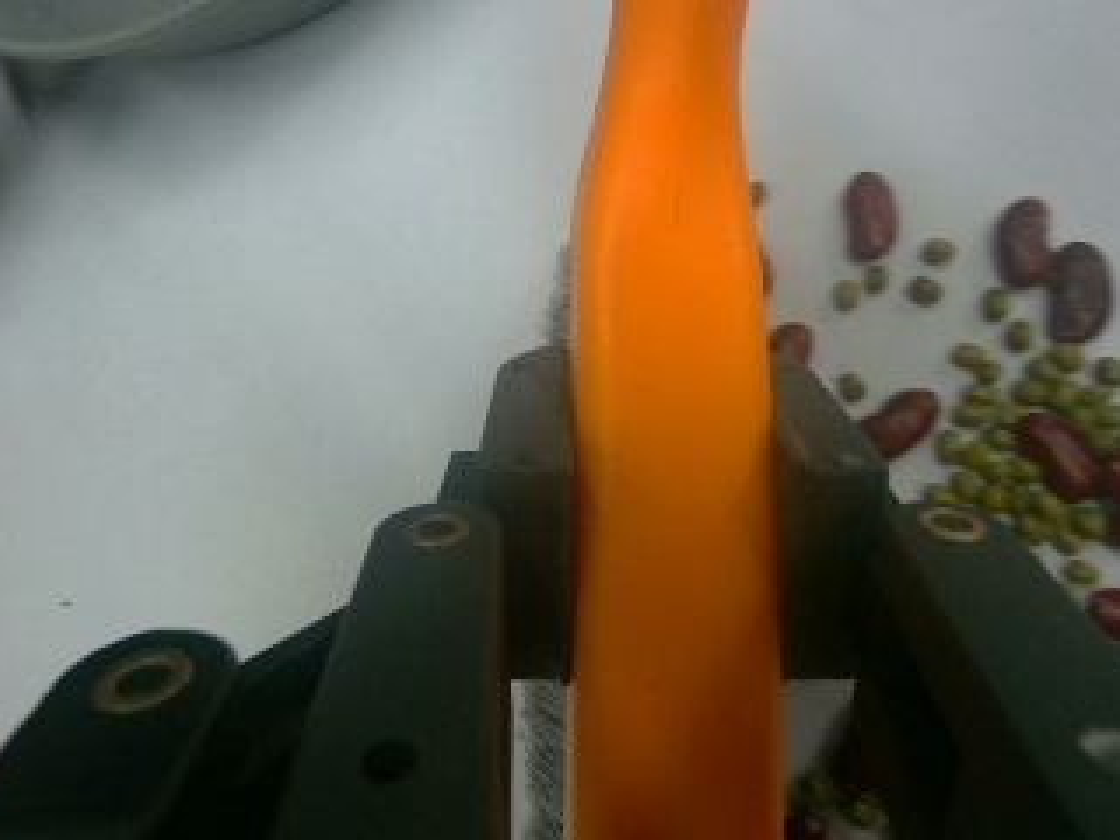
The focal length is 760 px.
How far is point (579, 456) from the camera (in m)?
0.086
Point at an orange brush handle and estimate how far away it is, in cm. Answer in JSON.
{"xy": [673, 708], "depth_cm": 7.9}
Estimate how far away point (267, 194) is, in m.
0.181
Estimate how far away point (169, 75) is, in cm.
19.8
